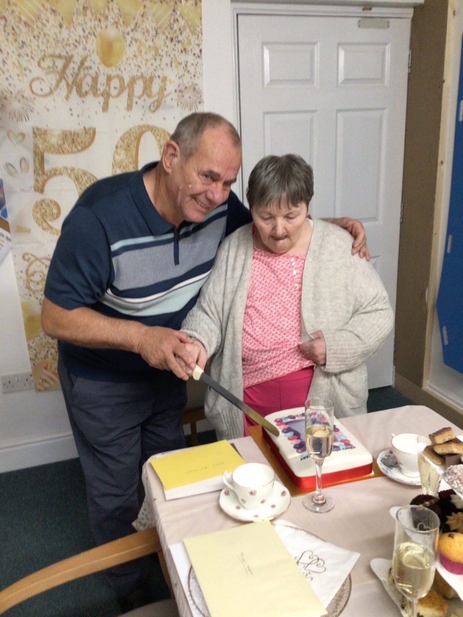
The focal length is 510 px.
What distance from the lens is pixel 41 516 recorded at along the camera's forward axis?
225 cm

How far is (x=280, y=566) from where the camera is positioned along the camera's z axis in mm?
859

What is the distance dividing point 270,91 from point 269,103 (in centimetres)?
6

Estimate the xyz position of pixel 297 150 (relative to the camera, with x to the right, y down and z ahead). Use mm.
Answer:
(354, -850, 2727)

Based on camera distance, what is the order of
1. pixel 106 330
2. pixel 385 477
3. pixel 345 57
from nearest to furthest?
pixel 385 477, pixel 106 330, pixel 345 57

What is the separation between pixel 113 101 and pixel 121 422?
1.45 metres

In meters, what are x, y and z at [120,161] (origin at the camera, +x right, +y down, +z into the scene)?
(-0.51, -0.68, 2.35)

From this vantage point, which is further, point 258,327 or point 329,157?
point 329,157

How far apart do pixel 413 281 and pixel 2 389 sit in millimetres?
2302

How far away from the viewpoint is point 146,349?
1373mm

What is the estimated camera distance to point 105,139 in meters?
2.31

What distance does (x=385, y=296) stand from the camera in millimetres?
1592

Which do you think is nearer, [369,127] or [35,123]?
[35,123]

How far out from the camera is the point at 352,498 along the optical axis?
105 centimetres

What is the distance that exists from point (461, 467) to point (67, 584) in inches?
60.4

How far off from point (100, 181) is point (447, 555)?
1.29 meters

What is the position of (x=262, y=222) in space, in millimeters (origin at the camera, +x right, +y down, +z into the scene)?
(93, -258, 1517)

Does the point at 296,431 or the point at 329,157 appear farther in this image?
the point at 329,157

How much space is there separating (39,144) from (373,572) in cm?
211

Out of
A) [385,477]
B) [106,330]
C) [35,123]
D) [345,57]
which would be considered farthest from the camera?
[345,57]

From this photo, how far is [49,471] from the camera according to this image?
259 cm

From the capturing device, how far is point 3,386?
2486mm

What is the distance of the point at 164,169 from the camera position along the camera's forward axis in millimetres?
1446
